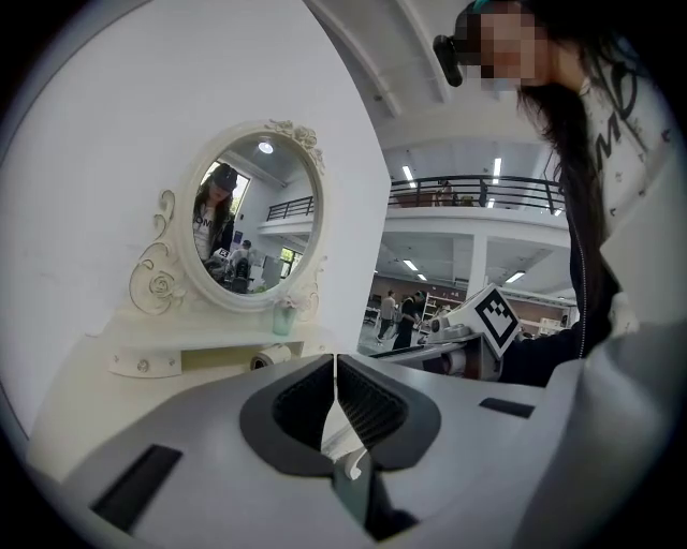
Input: Depth to the hair dryer at (273, 355), please.
Output: 38.8 cm.
Input: Please determine whether the spot at pixel (268, 291) is closer to the camera than the spot at pixel (467, 213).
Output: Yes.
Input: The spot at pixel (202, 206) or the spot at pixel (263, 252): which one is farther away from the camera?
Output: The spot at pixel (263, 252).
Input: Along the viewing direction, how far away is the spot at pixel (268, 328)?
Output: 48.8 cm.
